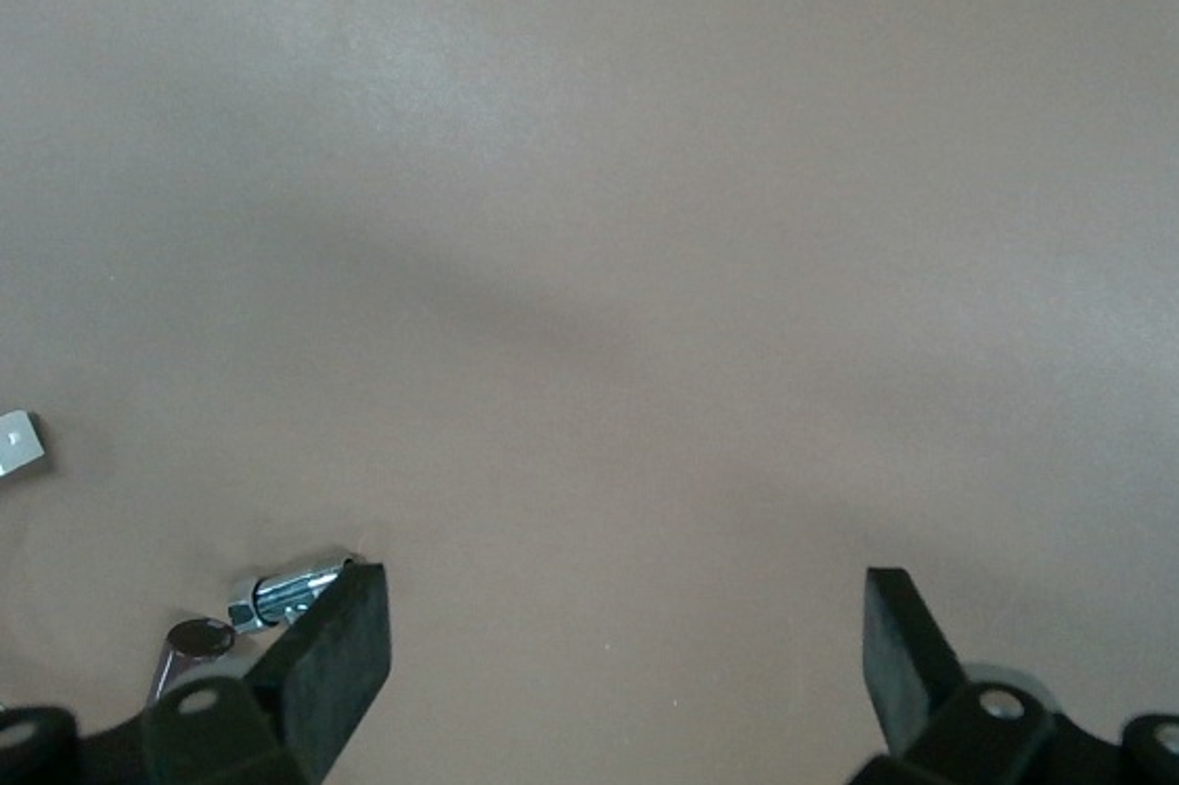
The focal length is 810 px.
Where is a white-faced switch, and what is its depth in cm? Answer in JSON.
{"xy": [21, 449], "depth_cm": 39.4}
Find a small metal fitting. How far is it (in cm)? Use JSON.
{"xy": [262, 601], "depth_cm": 37.9}
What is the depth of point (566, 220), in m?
0.37
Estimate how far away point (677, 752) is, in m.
0.39
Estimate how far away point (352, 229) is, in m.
0.38
